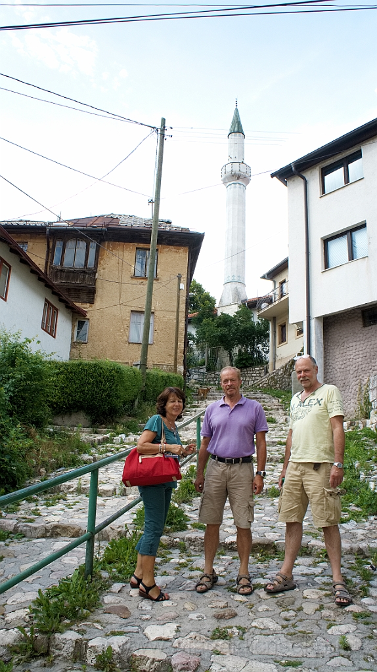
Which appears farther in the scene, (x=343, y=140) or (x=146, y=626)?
(x=343, y=140)

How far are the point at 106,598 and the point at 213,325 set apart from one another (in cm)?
2639

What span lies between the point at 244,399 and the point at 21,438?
5.24 metres

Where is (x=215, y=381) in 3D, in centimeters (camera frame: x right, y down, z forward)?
(162, 272, 2700)

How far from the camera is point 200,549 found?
438cm

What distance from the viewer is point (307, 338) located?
47.6ft

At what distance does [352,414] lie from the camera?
13.6 m

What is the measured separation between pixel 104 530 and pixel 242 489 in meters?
1.89

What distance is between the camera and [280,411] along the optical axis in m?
16.3

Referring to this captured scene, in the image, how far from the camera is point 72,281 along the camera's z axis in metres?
21.1

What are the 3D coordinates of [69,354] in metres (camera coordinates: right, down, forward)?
(-5.29, 0.80, 20.14)

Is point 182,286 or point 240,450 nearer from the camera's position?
point 240,450

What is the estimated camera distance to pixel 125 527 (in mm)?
4516

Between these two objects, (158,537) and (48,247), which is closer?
(158,537)

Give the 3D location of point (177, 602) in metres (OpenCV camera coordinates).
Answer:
(-0.08, 1.89, 3.22)

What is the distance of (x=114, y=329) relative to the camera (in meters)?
20.8

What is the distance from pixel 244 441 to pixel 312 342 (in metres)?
11.3

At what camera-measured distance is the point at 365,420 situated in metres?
11.8

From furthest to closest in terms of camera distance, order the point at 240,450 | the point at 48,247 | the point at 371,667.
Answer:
the point at 48,247 → the point at 240,450 → the point at 371,667

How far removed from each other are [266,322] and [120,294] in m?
11.0

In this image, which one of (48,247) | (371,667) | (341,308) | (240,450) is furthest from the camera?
(48,247)

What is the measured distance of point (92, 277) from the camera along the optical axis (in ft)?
69.2

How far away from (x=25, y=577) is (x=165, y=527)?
7.96 feet
